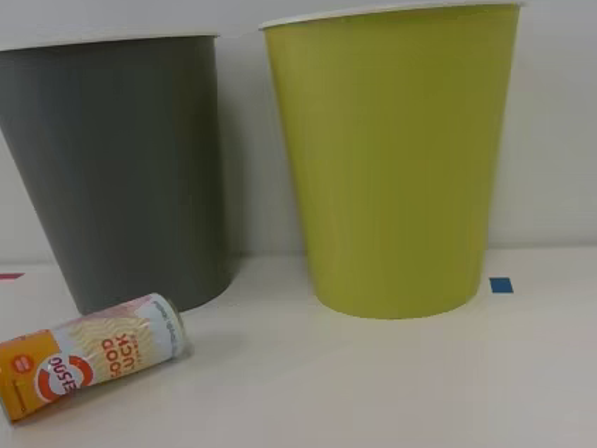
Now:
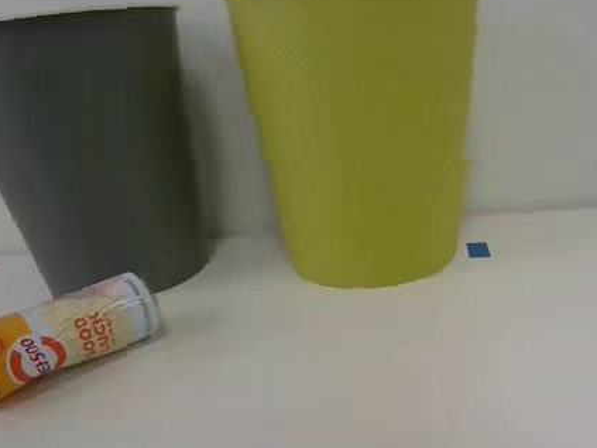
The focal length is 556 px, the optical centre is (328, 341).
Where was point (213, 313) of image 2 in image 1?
[237, 336]
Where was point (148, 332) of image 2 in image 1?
[173, 354]
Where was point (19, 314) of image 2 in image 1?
[48, 332]
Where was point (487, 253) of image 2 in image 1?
[510, 289]
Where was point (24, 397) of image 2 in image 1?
[50, 414]
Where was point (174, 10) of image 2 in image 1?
[213, 38]
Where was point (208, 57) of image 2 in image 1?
[243, 83]
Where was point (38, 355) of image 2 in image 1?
[65, 374]
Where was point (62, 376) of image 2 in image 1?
[88, 395]
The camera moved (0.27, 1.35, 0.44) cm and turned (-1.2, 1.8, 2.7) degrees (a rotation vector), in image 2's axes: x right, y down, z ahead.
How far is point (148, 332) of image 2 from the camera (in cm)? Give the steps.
Same point in image 1: (173, 354)
Lens distortion: small
Corrected for the turn = (173, 354) rotated by (1.2, -1.8, -2.7) degrees = (155, 350)
Parallax in y = 350 - 332 = 18 px
Pixels from centre = 350 - 341 = 9 px
Depth = (focal length × move down - pixels from centre × move ahead) / parallax = (556 × 1.35 - 9 × 0.44) / 18 = (750.6 - 3.96) / 18 = 746.64 / 18 = 41.5 cm
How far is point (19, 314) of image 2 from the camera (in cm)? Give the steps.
Same point in image 1: (48, 332)
Lens distortion: small
Corrected for the turn = (48, 332) rotated by (1.2, -1.8, -2.7) degrees = (25, 334)
Parallax in y = 334 - 314 = 20 px
Pixels from centre = 334 - 341 = -7 px
Depth = (focal length × move down - pixels from centre × move ahead) / parallax = (556 × 1.35 - (-7) × 0.44) / 20 = (750.6 - (-3.08)) / 20 = 753.68 / 20 = 37.7 cm
